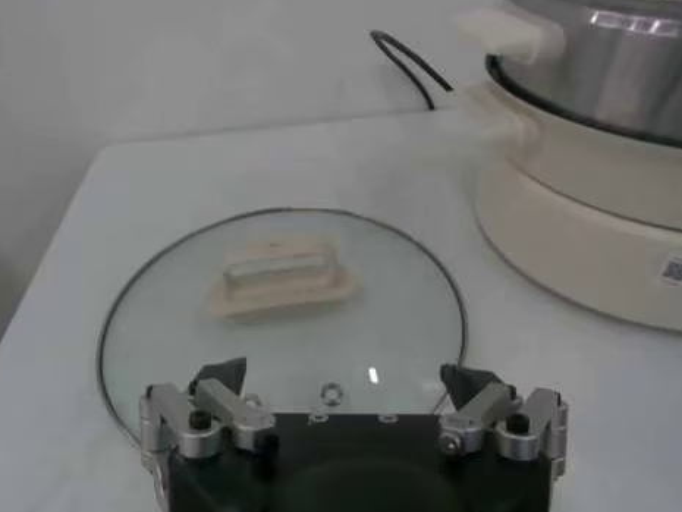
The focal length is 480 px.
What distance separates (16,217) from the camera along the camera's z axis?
2.145ft

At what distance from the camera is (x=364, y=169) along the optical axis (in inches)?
22.19

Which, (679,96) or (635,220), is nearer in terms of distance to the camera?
(679,96)

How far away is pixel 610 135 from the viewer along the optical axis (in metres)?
0.30

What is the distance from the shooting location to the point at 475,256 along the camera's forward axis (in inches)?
17.52

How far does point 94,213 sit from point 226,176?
0.485ft

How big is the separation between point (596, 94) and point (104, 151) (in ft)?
1.82

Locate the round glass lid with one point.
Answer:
(283, 323)

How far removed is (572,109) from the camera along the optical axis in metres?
0.32

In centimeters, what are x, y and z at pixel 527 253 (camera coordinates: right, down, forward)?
(15.2, -0.3, 40.1)

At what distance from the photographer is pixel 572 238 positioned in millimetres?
361

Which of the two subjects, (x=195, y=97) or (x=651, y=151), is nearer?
(x=651, y=151)

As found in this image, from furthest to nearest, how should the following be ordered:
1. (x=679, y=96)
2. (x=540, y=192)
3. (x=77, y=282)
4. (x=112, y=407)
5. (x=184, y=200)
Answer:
(x=184, y=200) → (x=77, y=282) → (x=540, y=192) → (x=112, y=407) → (x=679, y=96)

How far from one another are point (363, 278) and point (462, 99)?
168 millimetres

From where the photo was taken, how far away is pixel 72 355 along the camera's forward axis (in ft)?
1.18

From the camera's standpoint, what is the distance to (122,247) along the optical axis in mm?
458

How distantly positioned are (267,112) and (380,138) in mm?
155

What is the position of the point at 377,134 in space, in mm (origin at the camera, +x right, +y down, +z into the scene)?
(47, -159, 634)
